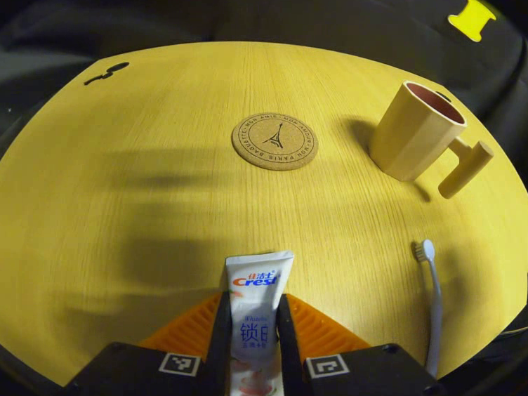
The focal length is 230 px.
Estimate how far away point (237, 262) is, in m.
0.13
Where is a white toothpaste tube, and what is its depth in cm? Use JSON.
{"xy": [255, 272], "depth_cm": 12.5}
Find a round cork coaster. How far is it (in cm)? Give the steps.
Position in the image: (274, 140)
Edges: (232, 132), (316, 150)
Size in the image = √((316 − 232)² + (150 − 132)²) = 86 px
True size ≈ 9.3 cm
Distance from the camera = focal length × true size / size in the image = 230 × 9.3 / 86 = 24.9 cm
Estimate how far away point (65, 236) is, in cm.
16.1
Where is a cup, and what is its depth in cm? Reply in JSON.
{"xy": [421, 126], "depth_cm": 14.7}
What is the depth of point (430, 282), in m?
0.17
